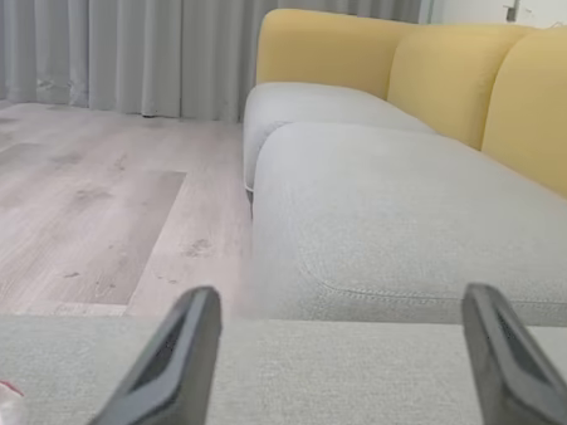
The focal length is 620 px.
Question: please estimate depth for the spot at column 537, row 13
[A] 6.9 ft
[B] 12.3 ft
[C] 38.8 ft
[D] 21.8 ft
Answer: [A] 6.9 ft

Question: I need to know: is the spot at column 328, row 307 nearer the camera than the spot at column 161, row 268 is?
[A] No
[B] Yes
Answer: [B] Yes

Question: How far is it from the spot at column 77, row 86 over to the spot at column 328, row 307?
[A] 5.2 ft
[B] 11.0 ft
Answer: [B] 11.0 ft

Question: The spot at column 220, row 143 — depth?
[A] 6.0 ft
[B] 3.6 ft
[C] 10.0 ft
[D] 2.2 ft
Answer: [C] 10.0 ft

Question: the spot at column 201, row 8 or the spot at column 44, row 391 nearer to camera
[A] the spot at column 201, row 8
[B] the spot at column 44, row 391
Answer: [B] the spot at column 44, row 391

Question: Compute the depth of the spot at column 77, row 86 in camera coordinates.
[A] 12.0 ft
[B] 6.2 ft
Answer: [A] 12.0 ft

